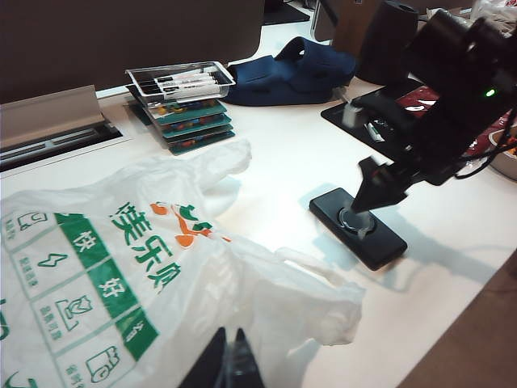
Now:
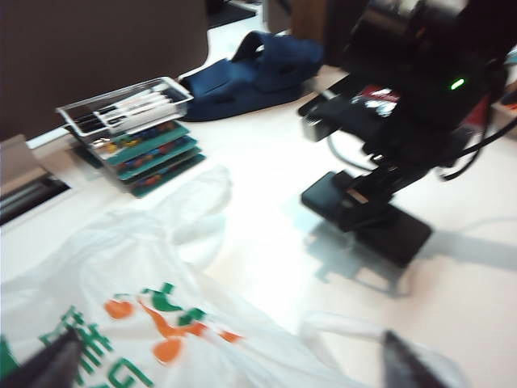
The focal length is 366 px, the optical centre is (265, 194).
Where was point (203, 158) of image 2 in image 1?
[233, 134]
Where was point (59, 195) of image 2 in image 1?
[114, 139]
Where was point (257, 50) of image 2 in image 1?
[299, 53]
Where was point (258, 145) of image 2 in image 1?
[281, 134]
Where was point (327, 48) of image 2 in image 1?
[362, 62]
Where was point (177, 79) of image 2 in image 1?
[225, 65]
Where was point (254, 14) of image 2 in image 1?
[307, 19]
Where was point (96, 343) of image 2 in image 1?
[142, 223]
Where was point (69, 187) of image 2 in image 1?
[122, 135]
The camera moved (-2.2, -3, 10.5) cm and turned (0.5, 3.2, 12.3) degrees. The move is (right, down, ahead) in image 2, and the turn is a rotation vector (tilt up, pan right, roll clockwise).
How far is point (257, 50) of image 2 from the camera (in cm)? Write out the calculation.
Match in image 1: (299, 53)
Lens distortion: small
Without the rotation = (299, 53) rotated by (-0.5, -3.2, -12.3) degrees = (248, 55)
Parallax in x = 248 - 257 = -9 px, too small to triangulate
Depth by eye ~ 70.8 cm
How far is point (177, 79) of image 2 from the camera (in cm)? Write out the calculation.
Match in image 1: (225, 65)
Lens distortion: small
Without the rotation = (225, 65) rotated by (-0.5, -3.2, -12.3) degrees = (178, 81)
Parallax in y = 81 - 79 = 2 px, too small to triangulate
Depth by eye ~ 75.7 cm
